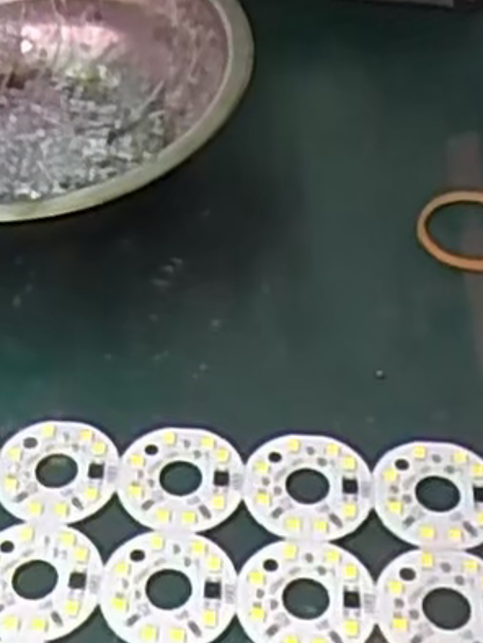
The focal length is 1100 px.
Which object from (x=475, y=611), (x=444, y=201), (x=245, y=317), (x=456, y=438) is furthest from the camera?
(x=444, y=201)

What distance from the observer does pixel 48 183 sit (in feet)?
1.110

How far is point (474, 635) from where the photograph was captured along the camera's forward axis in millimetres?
239

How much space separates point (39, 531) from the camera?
0.254 metres

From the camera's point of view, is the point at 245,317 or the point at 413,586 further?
the point at 245,317

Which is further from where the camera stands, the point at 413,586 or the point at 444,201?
the point at 444,201

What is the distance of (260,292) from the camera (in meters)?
0.313

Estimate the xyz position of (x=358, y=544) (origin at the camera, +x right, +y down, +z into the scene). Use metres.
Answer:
(0.027, 0.052, 0.255)

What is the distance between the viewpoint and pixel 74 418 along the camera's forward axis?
0.908 ft

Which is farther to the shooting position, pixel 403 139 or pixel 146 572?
pixel 403 139

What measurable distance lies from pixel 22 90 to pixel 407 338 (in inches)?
6.20

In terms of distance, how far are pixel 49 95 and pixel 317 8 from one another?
110 millimetres

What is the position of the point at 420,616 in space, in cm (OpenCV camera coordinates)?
(3.9, 6.5, 24.2)

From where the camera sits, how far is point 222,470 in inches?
10.52

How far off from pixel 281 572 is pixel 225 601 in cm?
1.5

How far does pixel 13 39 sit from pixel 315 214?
0.394 ft

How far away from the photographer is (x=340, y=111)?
1.240ft

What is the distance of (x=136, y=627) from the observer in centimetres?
23.8

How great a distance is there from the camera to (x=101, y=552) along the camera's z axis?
0.822 ft

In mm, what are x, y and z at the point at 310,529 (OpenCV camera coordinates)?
(16, 49, 257)

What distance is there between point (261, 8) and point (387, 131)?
0.258ft

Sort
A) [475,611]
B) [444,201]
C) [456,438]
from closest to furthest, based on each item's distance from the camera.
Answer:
[475,611] < [456,438] < [444,201]

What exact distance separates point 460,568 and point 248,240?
0.122 meters
